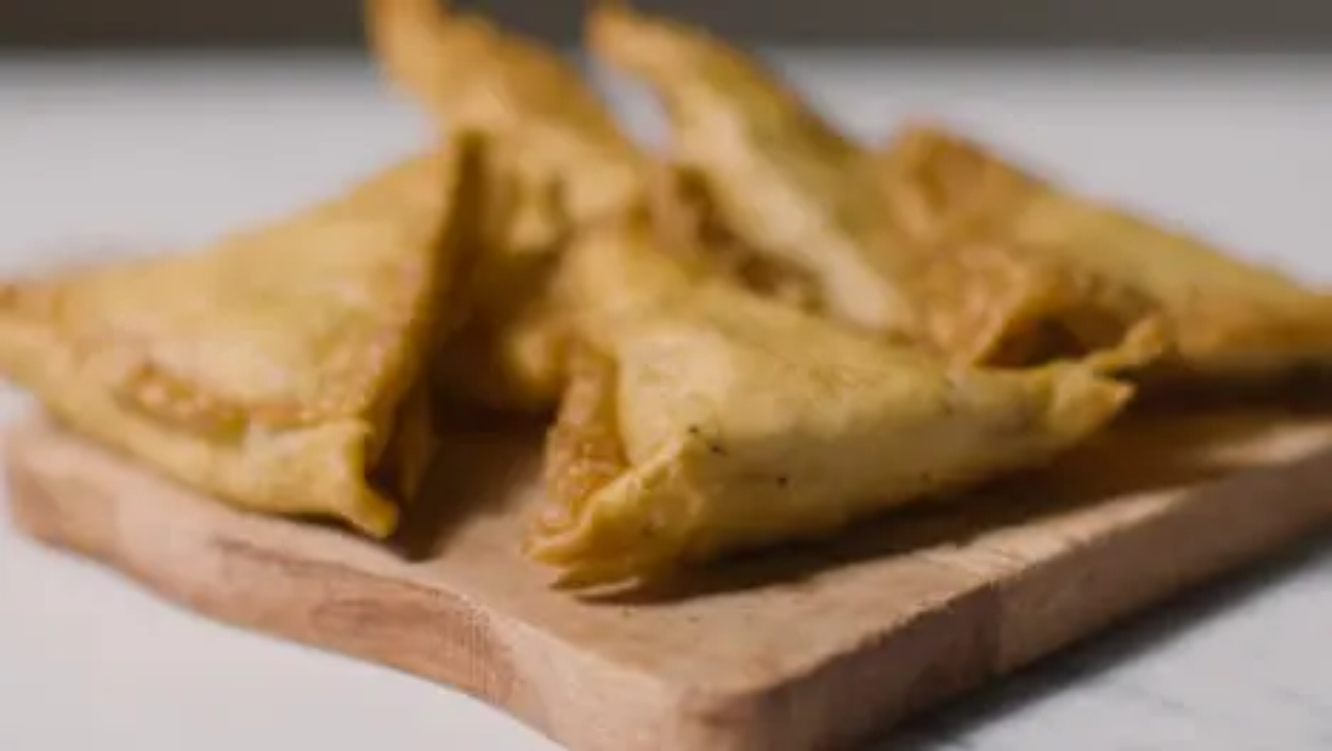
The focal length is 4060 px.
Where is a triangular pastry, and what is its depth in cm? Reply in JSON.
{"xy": [761, 419], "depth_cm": 61.9}
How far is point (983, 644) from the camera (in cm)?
62.3
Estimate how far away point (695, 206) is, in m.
0.709
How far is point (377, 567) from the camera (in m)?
0.636
